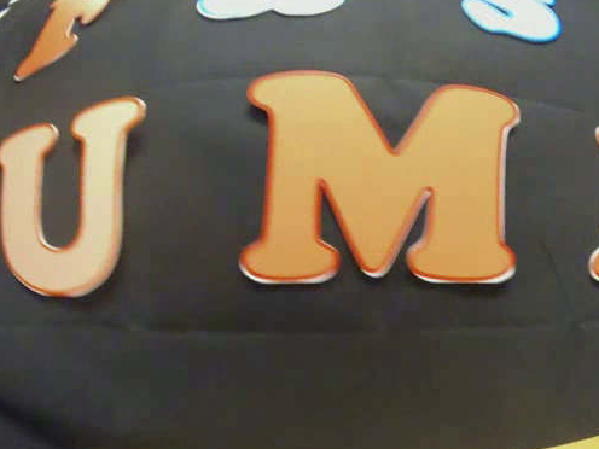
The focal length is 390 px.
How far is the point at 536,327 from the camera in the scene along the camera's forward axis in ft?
1.578

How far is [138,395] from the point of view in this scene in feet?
1.711

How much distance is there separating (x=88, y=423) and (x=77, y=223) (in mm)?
388

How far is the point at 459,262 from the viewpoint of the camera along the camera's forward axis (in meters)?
0.471

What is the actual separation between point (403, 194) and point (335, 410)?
353mm

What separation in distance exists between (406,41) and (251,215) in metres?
0.351

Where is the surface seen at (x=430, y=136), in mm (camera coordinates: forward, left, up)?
(472, -162, 135)

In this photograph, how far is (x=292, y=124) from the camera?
481 mm

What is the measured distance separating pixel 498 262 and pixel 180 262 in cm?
43.0

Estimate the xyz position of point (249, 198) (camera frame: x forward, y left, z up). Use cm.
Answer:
(49.4, 6.4, 3.9)

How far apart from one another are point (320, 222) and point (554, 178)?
357 mm

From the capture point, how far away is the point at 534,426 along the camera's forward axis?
477mm

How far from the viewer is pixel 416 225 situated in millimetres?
476

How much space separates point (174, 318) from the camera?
1.669 ft

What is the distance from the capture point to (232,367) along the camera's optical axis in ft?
1.627

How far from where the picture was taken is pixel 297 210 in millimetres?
475

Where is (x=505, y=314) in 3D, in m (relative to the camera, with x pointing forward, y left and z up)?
(0.482, -0.295, -0.137)

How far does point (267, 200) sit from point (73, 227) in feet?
0.952
